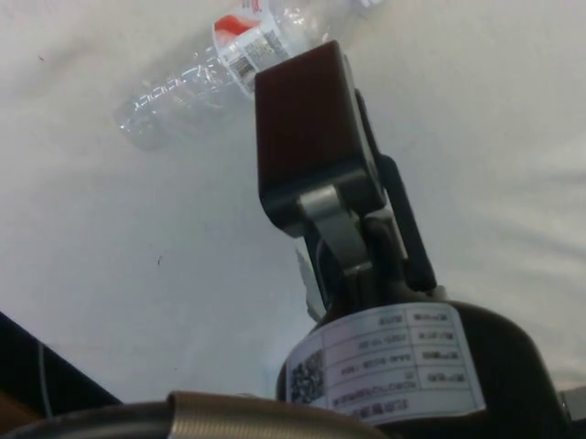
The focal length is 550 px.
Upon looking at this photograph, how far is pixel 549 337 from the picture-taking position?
705 millimetres

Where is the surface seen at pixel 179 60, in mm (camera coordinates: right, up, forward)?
(-95, 140, 463)

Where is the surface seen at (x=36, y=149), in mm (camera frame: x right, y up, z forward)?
(-242, 75, 525)

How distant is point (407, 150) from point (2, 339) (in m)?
0.693

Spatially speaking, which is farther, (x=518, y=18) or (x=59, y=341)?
(x=59, y=341)

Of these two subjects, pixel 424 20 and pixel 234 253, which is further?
pixel 234 253

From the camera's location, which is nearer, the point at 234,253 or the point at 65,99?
the point at 65,99

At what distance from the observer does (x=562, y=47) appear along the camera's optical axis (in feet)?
1.476

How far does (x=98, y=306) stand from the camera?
68.0 cm

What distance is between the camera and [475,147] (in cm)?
51.7

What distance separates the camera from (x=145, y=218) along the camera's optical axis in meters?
0.581

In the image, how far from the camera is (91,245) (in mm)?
609

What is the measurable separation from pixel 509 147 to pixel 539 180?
5.3 cm

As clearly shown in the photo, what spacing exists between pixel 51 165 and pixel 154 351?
306 millimetres

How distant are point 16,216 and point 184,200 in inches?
6.97

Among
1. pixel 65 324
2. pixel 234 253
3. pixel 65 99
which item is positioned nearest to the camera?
pixel 65 99

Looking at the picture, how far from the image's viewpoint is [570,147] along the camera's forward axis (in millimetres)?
514

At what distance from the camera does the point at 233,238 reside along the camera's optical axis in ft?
1.968

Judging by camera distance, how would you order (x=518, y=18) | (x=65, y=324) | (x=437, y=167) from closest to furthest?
(x=518, y=18), (x=437, y=167), (x=65, y=324)

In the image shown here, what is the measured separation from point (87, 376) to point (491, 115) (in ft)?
2.056

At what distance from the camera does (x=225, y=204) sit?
56.8 cm

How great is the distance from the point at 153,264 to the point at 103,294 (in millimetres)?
85

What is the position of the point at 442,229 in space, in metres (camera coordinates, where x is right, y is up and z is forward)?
(0.156, 0.001, 0.586)
